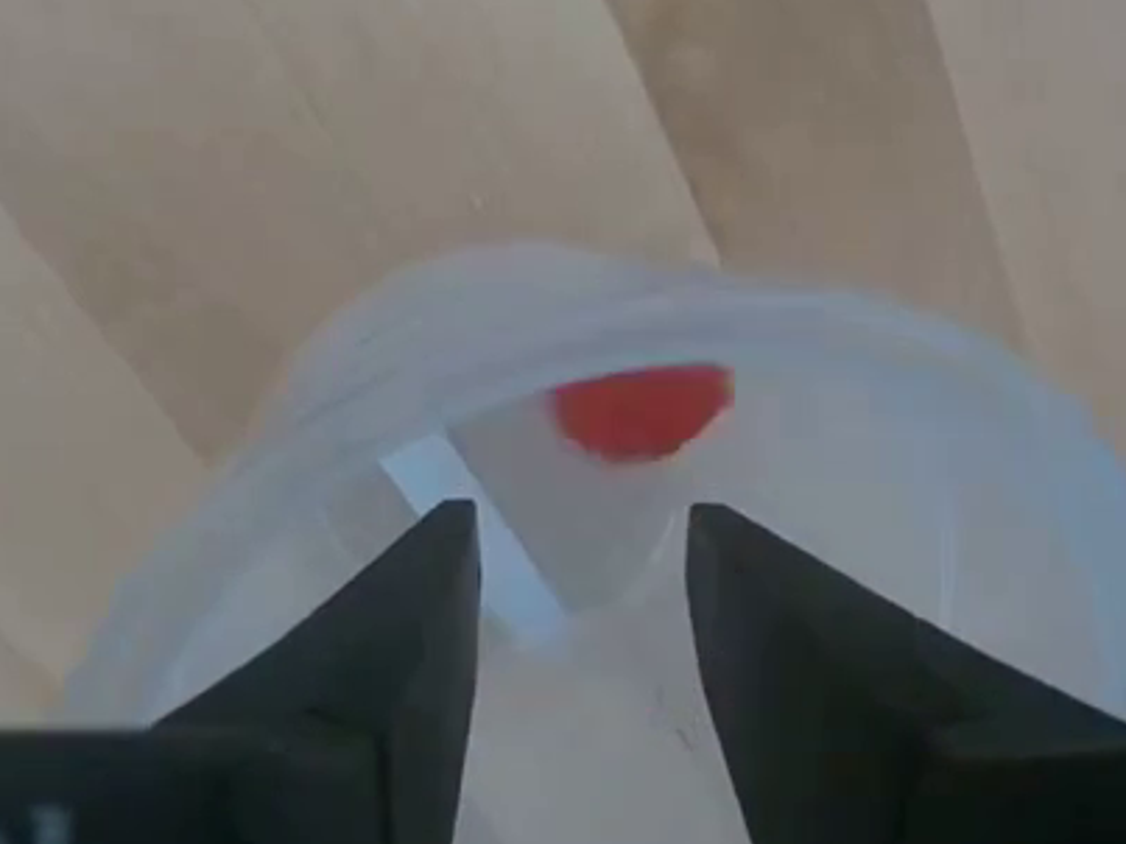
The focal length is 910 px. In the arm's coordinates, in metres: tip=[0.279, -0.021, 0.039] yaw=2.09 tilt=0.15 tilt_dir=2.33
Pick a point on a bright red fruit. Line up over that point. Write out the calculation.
Bright red fruit: pixel (638, 412)
Spot straight below the gripper: (527, 414)
Gap right in the picture ≈ 0.019 m
Gap up in the picture ≈ -0.001 m
Picture right, in the arm's axes = (cos(yaw), sin(yaw)) = (cos(2.09), sin(2.09)) = (-0.496, 0.868)
Picture up, in the arm's axes = (-sin(yaw), cos(yaw)) = (-0.868, -0.496)
Move = gap right * picture right + gap up * picture up = 0.019 * (-0.496, 0.868) + (-0.001) * (-0.868, -0.496) = (-0.009, 0.017) m
Goal = tip + move = (0.279, -0.021) + (-0.009, 0.017) = (0.270, -0.004) m
Length of the move = sqrt((-0.009)^2 + 0.017^2) = 0.019 m
Lined up before moving (within 0.02 m)? 0.019 < 0.02, so yes
